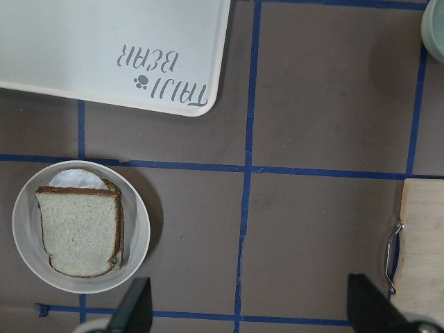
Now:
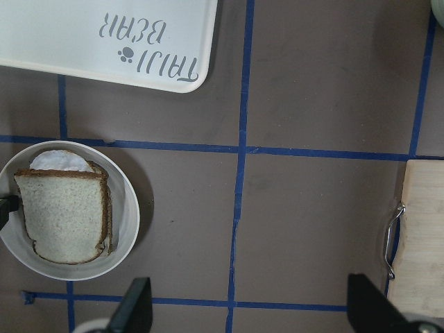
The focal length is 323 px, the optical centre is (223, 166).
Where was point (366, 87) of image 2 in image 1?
[364, 111]
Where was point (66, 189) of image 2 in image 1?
[83, 205]
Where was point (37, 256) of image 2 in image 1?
[53, 269]
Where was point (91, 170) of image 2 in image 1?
[106, 188]
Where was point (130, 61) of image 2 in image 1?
[144, 87]
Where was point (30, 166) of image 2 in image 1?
[50, 184]
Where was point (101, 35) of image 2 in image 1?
[119, 64]
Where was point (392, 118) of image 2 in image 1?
[389, 139]
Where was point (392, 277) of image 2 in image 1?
[393, 292]
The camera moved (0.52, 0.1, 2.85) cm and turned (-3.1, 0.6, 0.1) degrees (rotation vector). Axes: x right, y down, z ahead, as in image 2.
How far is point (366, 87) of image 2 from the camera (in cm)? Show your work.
Same point in image 1: (364, 111)
Lens distortion: small
With the camera's turn undone = (364, 111) rotated by (3.1, -0.6, -0.1) degrees = (361, 93)
Parallax in y = 93 − 87 = 6 px, too small to triangulate
Depth ≈ 42.9 cm
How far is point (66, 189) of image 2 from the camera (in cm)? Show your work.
Same point in image 1: (83, 205)
Lens distortion: small
With the camera's turn undone = (83, 205) rotated by (3.1, -0.6, -0.1) degrees = (80, 188)
Parallax in x = 80 − 66 = 14 px
Pixels from centre = 80 − 223 = -143 px
Depth = (focal length × move right − pixels from centre × move ahead) ÷ parallax = (323 × 0.52 − (-143) × 2.85) ÷ 14 = (167.96 − (-407.55)) ÷ 14 = 575.51 ÷ 14 = 41.1 cm
